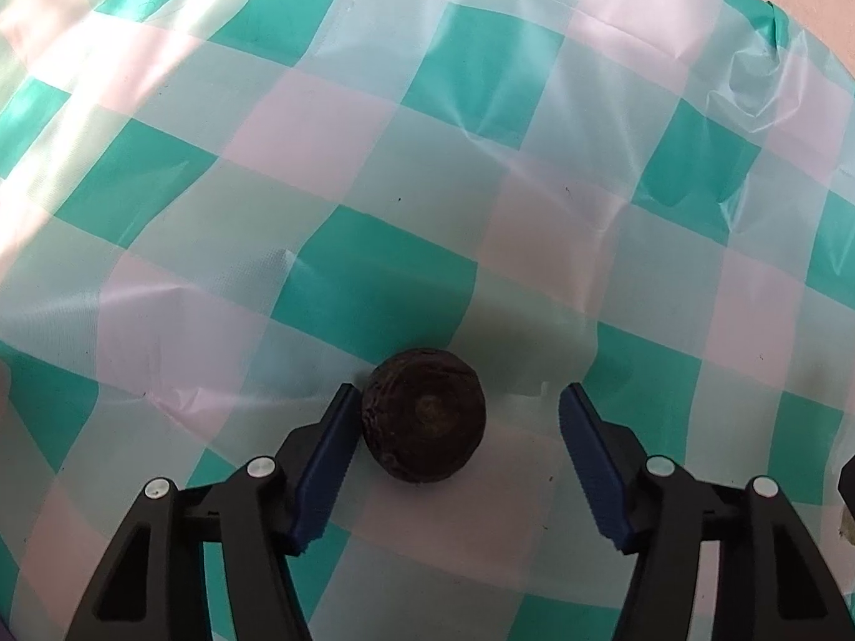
[request] Distance from camera: which is greater, the checked tablecloth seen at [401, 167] or the dark round fruit?
A: the dark round fruit B: the checked tablecloth
[reply] B
[request] Would the dark round fruit go between two walls 0.066 metres apart?
A: No B: Yes
[reply] B
[request] Kindly provide the distance between the dark round fruit seen at [423, 423] and the checked tablecloth.
A: 0.196 metres B: 0.100 metres
[reply] B
